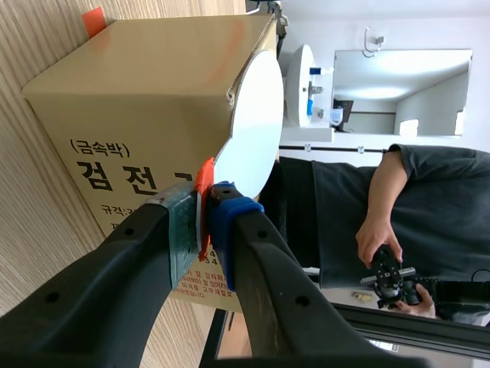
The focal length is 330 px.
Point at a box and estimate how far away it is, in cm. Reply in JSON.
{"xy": [133, 109], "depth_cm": 14.1}
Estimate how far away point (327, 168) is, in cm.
113.1
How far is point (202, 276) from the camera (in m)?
0.22
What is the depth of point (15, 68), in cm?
14.9
